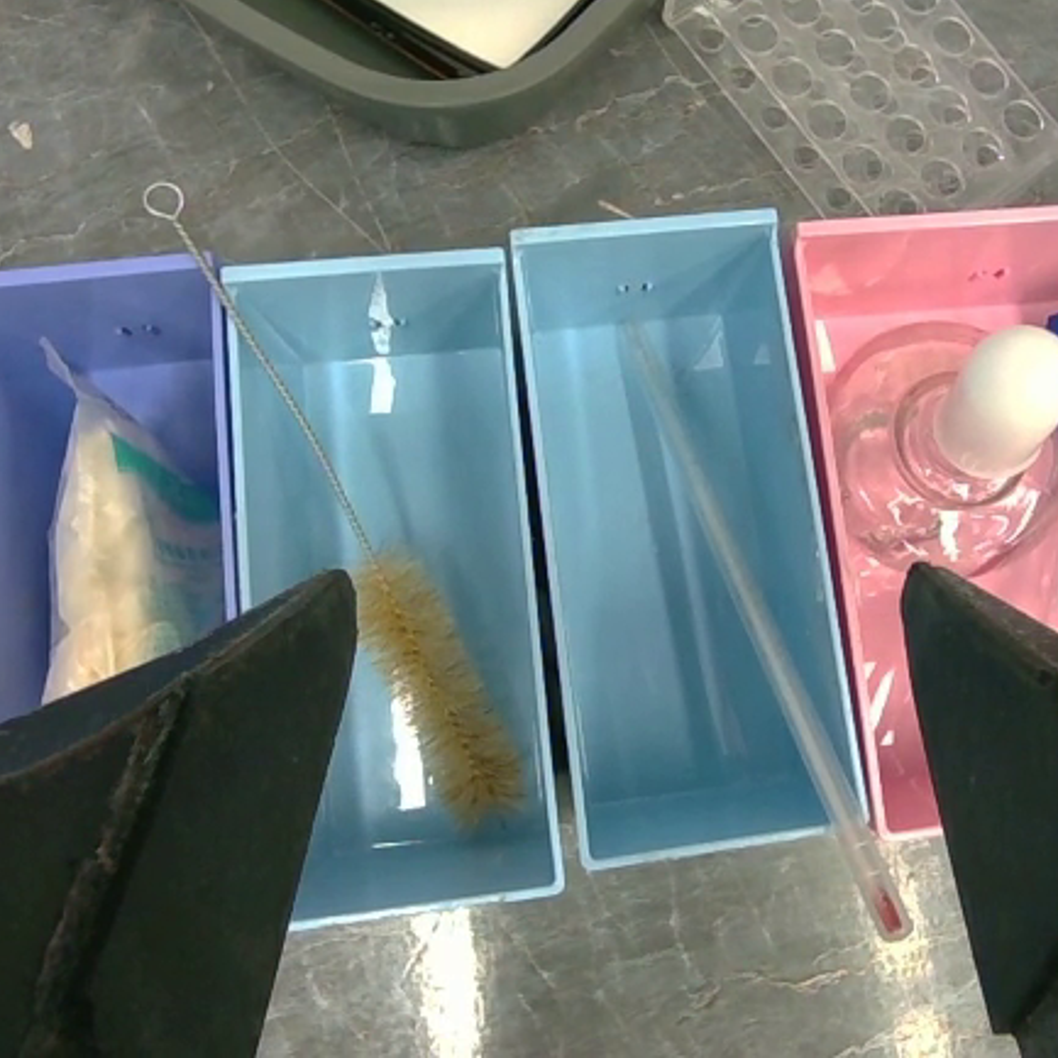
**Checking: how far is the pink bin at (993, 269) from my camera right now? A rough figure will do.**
~31 centimetres

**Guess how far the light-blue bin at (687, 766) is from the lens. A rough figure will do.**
~31 centimetres

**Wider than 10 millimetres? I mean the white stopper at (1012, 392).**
yes

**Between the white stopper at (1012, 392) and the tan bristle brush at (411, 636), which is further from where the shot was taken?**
the tan bristle brush

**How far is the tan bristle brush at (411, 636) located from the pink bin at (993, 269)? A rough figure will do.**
~21 centimetres

